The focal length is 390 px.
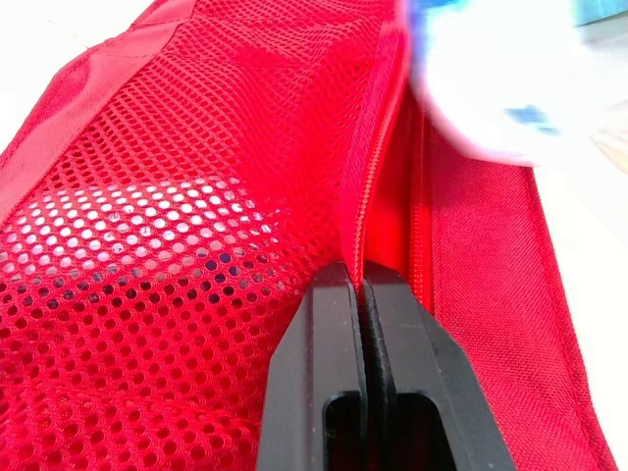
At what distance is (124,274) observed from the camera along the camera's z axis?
0.311 ft

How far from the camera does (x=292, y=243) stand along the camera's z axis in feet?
0.319

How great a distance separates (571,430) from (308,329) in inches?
2.57

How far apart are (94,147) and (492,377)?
131 mm

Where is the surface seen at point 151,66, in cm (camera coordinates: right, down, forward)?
(-6.4, -6.6, 15.0)

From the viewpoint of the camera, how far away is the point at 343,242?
0.308ft

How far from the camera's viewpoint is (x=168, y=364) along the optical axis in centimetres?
8.7

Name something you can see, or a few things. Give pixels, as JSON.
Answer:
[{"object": "mesh pocket", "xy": [195, 195]}]

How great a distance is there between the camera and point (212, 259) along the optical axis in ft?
0.318

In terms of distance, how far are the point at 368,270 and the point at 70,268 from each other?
2.92 inches

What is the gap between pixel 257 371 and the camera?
8.8 centimetres

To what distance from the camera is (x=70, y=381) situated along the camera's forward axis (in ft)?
0.283

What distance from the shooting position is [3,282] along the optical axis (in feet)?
0.308

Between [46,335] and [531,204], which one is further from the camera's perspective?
[531,204]

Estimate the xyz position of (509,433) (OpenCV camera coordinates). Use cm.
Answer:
(4.2, 4.3, 8.3)

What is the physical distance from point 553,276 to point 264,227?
82 mm

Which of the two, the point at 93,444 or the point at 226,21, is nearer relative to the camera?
the point at 93,444

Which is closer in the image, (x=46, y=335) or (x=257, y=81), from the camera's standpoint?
(x=46, y=335)
